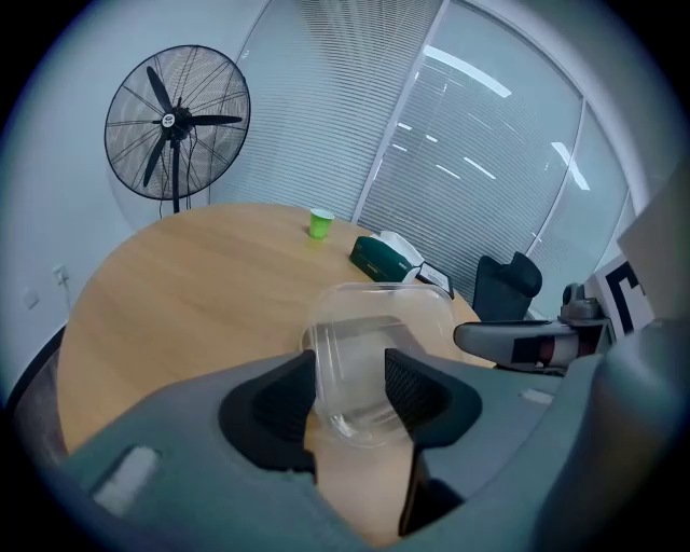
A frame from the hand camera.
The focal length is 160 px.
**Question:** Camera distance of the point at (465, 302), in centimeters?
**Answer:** 49.6

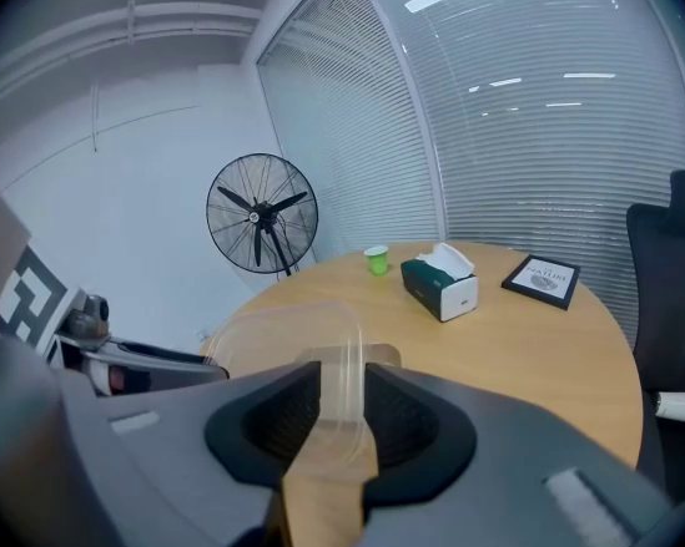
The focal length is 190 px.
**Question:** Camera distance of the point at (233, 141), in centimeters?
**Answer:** 113.1

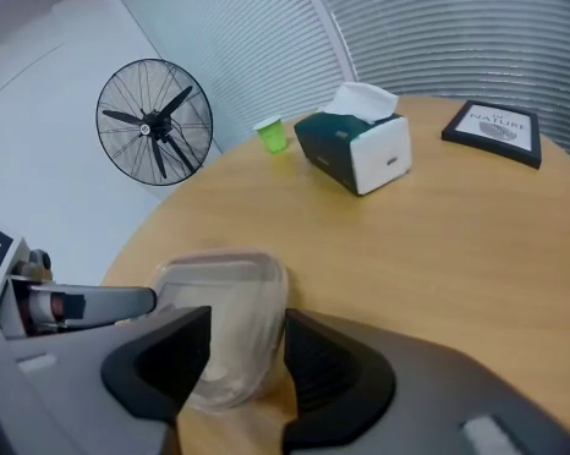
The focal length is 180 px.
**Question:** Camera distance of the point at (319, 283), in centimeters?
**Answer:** 16.6

